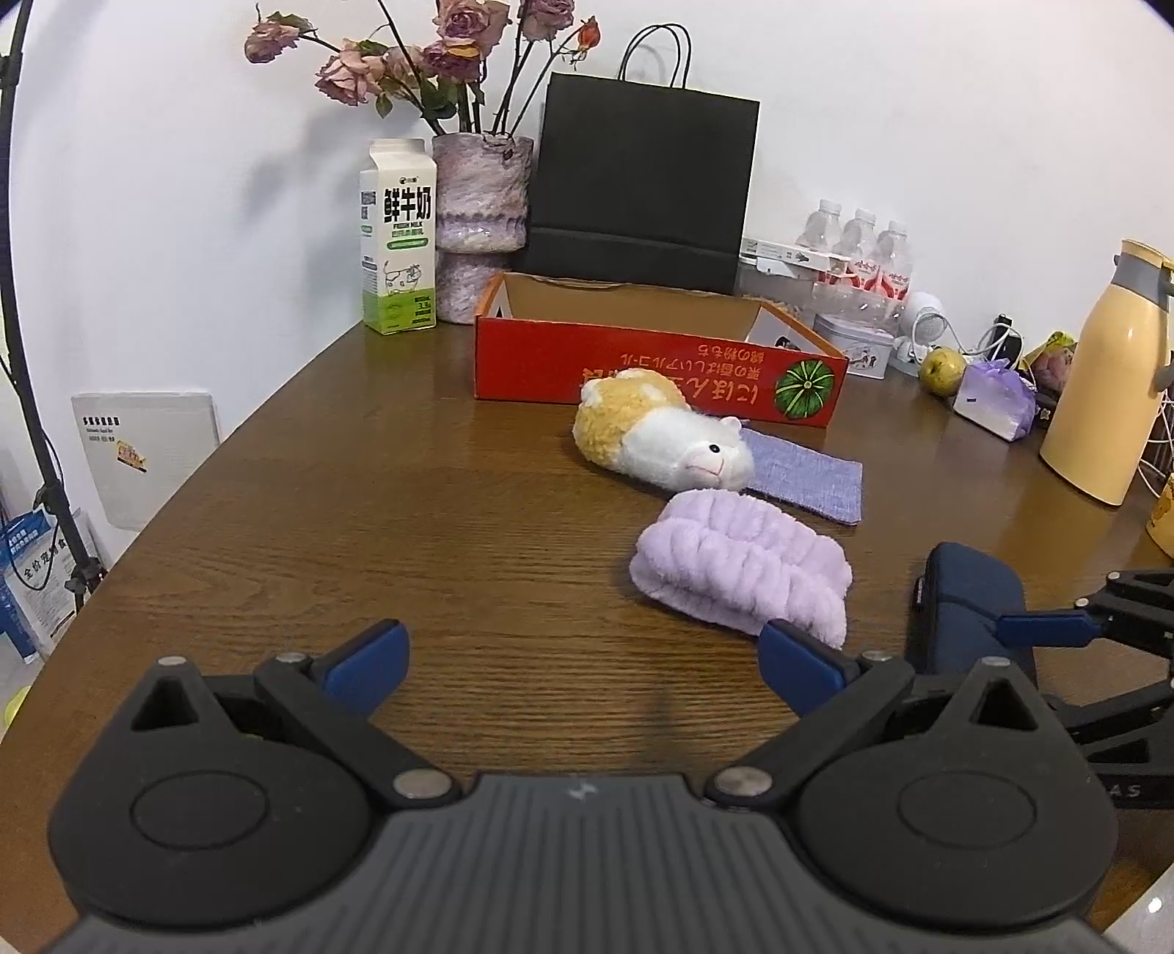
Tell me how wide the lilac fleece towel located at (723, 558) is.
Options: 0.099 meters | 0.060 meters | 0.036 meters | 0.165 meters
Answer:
0.060 meters
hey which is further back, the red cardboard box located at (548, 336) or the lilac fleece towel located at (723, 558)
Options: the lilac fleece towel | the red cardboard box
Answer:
the red cardboard box
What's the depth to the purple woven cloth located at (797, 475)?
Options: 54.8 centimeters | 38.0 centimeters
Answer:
38.0 centimeters
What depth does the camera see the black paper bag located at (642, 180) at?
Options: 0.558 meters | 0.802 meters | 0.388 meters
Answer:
0.558 meters
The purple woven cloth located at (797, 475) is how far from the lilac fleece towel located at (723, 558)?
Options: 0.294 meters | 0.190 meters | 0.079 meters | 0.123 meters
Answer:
0.190 meters
